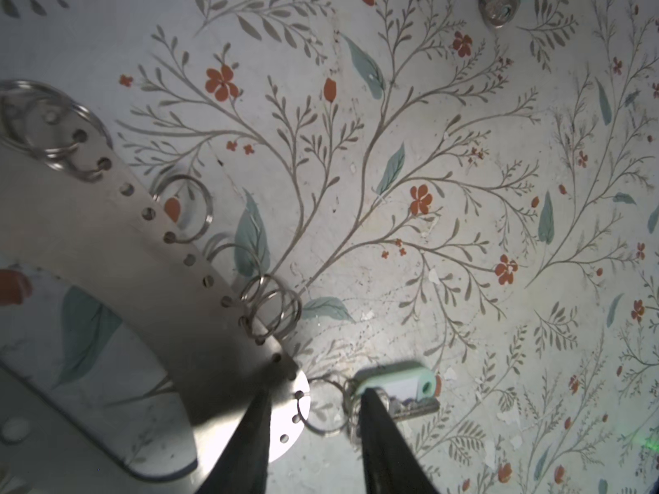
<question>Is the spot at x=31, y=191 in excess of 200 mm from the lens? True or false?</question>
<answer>False</answer>
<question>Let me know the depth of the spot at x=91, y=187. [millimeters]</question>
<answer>90 mm</answer>
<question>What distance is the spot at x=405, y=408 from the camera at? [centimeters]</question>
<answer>14.2 cm</answer>
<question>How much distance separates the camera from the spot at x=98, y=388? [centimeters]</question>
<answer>9.1 cm</answer>
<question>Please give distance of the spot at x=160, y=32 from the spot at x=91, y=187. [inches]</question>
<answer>2.3 in</answer>
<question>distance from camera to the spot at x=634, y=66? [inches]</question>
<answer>9.6 in</answer>
